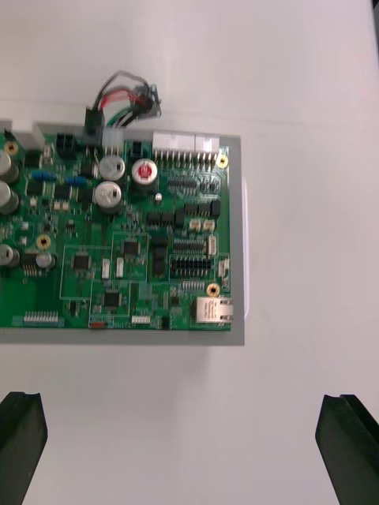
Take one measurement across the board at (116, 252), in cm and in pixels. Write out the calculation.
Actual size ≈ 13.1 cm
Edge pixels: (116, 148), (116, 328)
Size in pixels = 328 − 148 = 180 px
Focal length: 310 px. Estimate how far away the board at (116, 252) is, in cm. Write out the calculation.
Distance from the camera = focal length × actual size ÷ size in pixels = 310 × 13.1 ÷ 180 = 22.6 cm
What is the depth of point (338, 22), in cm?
48.9
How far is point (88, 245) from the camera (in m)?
0.22
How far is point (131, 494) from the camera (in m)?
0.32
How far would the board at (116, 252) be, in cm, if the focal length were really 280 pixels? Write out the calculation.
Distance from the camera = focal length × actual size ÷ size in pixels = 280 × 13.1 ÷ 180 = 20.4 cm
